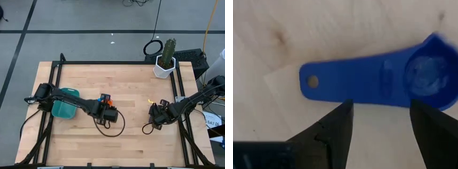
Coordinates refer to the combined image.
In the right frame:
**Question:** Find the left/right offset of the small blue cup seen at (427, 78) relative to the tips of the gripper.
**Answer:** 0.039 m to the right

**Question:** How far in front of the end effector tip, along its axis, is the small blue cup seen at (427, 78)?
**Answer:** 0.029 m

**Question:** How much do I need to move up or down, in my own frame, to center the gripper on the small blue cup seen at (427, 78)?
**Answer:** 0.007 m up

